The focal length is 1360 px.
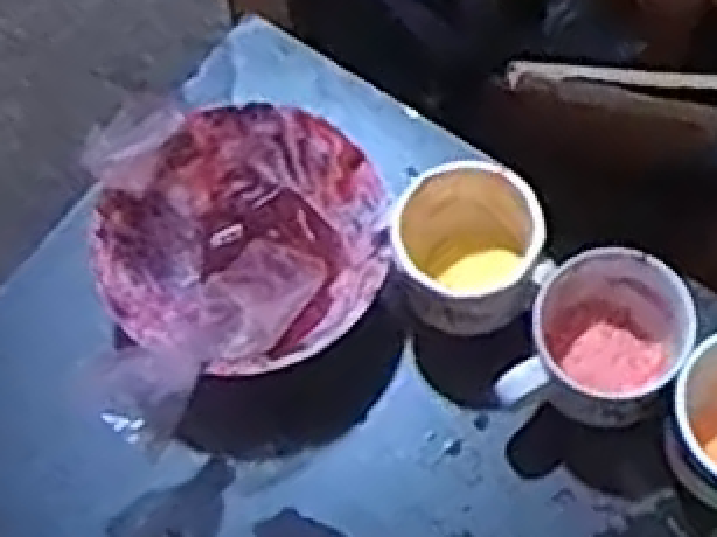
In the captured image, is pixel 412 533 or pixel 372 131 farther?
pixel 372 131

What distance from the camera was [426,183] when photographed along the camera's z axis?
2.373 feet

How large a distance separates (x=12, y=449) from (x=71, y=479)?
3.7cm

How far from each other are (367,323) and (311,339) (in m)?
0.032

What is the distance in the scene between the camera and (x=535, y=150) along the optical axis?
911mm

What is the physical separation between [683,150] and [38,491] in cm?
46.1

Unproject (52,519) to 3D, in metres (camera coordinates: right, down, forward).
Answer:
(-0.161, 0.132, 0.737)

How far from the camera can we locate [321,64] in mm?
823

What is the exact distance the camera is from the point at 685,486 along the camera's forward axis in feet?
2.348

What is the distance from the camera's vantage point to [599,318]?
743 mm

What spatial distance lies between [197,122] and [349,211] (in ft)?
0.315

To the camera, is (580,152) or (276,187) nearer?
(276,187)

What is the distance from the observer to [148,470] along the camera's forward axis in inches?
29.08

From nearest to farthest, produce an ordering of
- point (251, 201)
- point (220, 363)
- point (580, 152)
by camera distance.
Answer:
point (220, 363) → point (251, 201) → point (580, 152)

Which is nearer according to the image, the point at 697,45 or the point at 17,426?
the point at 17,426

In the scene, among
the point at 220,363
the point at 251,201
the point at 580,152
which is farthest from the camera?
the point at 580,152

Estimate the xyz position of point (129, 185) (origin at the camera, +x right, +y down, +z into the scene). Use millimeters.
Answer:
(-124, -45, 752)

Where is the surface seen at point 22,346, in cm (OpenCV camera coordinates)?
(-18.4, 4.3, 76.8)

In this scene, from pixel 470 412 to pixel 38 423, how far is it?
0.231m

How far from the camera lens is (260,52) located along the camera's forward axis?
82.6 centimetres

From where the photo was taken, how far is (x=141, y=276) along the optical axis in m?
0.756

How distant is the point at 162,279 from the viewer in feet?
2.509

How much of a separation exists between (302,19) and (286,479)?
39.4 centimetres
